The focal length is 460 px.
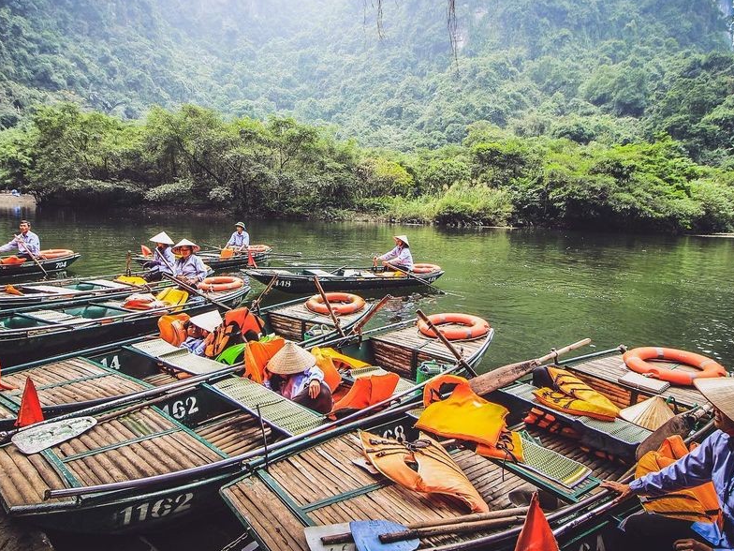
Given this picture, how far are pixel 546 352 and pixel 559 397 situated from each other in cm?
547

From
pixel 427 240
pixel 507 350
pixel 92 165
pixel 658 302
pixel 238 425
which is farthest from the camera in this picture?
pixel 92 165

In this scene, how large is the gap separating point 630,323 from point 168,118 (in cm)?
3631

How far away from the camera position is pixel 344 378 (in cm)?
643

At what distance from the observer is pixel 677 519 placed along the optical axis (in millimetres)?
3379

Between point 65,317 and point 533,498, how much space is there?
854 centimetres

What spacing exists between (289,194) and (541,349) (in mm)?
32087

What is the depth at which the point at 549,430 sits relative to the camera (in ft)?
19.0

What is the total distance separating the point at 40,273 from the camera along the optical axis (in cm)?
1373

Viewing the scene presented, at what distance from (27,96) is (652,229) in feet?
285

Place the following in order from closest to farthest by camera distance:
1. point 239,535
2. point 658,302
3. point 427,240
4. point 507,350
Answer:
1. point 239,535
2. point 507,350
3. point 658,302
4. point 427,240

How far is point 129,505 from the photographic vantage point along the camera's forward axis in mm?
3645

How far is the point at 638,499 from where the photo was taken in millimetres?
4066

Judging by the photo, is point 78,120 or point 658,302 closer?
point 658,302

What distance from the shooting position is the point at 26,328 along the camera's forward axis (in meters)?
7.40

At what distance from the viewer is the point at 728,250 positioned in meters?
29.7

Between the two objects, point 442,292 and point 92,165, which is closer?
point 442,292

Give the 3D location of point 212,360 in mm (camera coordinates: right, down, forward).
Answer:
(-2246, 1218, 6615)

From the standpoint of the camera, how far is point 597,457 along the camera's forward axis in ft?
17.9

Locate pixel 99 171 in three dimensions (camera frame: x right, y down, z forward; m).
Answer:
(-23.21, -9.00, 38.33)

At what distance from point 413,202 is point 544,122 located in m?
37.9

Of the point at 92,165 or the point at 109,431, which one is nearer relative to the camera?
the point at 109,431

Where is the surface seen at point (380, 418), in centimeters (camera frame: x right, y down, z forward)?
(13, 154, 508)
